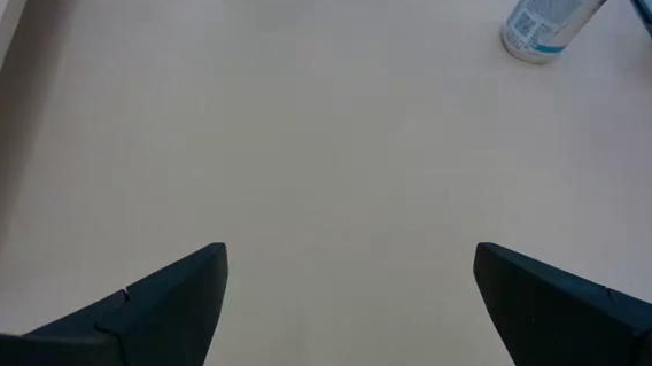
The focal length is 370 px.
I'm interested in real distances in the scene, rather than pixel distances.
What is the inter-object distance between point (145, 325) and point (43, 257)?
18.9 centimetres

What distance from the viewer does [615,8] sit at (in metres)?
0.382

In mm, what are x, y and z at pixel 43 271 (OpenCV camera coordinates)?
(-157, 49, 199)

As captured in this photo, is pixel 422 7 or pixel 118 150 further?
pixel 422 7

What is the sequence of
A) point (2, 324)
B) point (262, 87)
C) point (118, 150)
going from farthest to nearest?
point (262, 87) → point (118, 150) → point (2, 324)

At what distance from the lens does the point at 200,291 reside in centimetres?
8.5

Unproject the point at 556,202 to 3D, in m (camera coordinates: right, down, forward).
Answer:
(0.167, 0.014, 0.272)

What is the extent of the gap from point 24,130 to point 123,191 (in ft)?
0.276

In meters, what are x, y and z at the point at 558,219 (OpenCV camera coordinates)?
(0.165, 0.026, 0.264)

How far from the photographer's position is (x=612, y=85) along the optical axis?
13.17 inches

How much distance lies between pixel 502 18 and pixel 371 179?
22.5cm

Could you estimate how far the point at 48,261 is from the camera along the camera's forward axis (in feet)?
0.663

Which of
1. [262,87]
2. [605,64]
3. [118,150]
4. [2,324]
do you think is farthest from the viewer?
[605,64]

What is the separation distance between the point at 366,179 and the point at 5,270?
0.220 m

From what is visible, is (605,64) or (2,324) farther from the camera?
(605,64)

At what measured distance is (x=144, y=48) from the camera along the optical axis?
0.935 feet

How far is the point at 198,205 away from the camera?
0.762 feet

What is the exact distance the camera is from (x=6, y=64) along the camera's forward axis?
0.265m

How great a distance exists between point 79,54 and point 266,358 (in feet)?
0.843

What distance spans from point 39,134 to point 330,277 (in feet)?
0.699

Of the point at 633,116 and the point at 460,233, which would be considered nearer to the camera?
the point at 460,233

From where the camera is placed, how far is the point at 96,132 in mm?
249

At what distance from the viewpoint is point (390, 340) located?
8.10 inches
